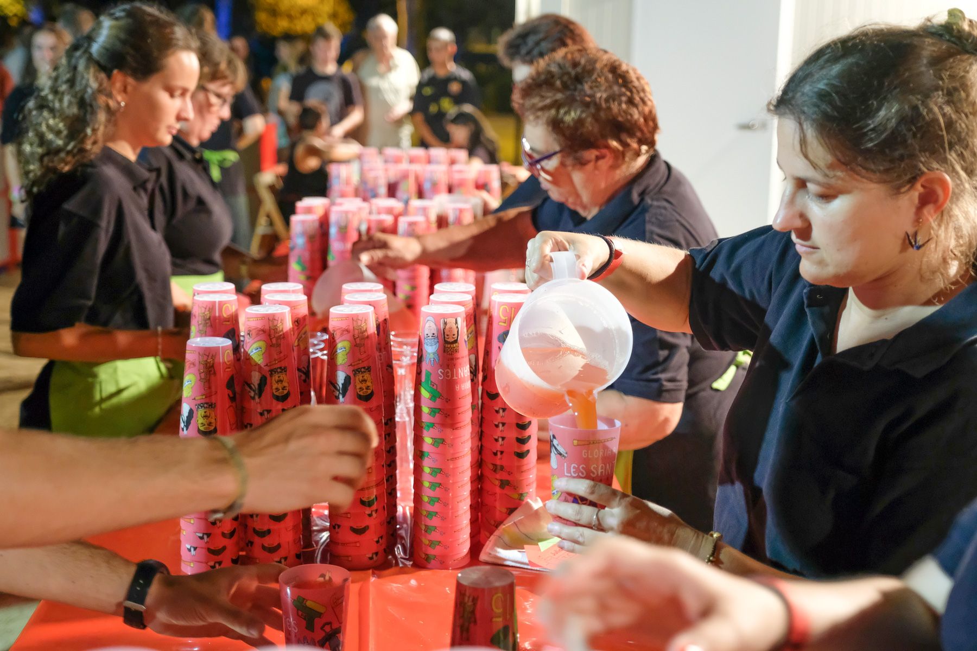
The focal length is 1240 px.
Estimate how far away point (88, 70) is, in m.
1.921
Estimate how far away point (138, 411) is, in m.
1.931
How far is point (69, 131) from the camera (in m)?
1.873
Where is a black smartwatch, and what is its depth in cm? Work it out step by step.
Pixel: (140, 592)
Endpoints: (128, 625), (152, 560)
Size in the image = √((152 − 128)² + (625 − 560)²) = 69 px
Actual size ≈ 6.8 cm
Distance = focal length × actual size / size in the image = 1240 × 6.8 / 69 = 122.2 cm
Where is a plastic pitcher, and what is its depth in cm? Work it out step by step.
Pixel: (562, 344)
Endpoints: (519, 412), (599, 285)
Size in the image = √((599 − 519)² + (412 − 285)²) = 150 px
Actual size ≈ 16.2 cm
Distance = focal length × actual size / size in the image = 1240 × 16.2 / 150 = 133.9 cm
